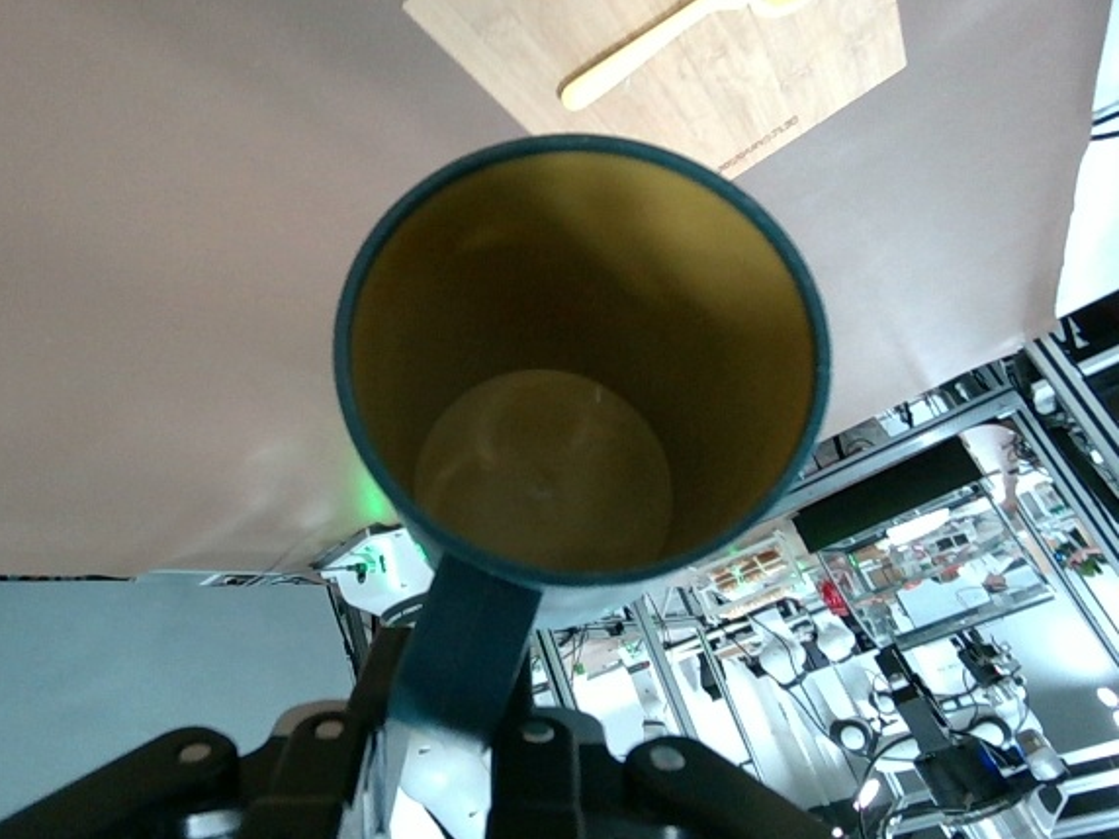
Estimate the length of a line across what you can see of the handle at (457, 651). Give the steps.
Real size ≈ 1.7 cm
Opposite edges: (413, 634), (517, 675)
Size in the image = √((517 - 413)² + (675 - 634)²) = 112 px
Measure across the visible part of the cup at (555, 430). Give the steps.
Real size ≈ 6.9 cm
Opposite edges: (384, 217), (668, 571)
Size in the image = √((668 - 384)² + (571 - 217)²) = 454 px
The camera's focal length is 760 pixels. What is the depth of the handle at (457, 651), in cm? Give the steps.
Depth = focal length · real size / size in the image = 760 · 1.7 / 112 = 11.5 cm
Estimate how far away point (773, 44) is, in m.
0.51
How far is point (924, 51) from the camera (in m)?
0.58
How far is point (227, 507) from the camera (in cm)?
92.1
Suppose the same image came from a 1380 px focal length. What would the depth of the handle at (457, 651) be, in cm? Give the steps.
Depth = focal length · real size / size in the image = 1380 · 1.7 / 112 = 20.9 cm
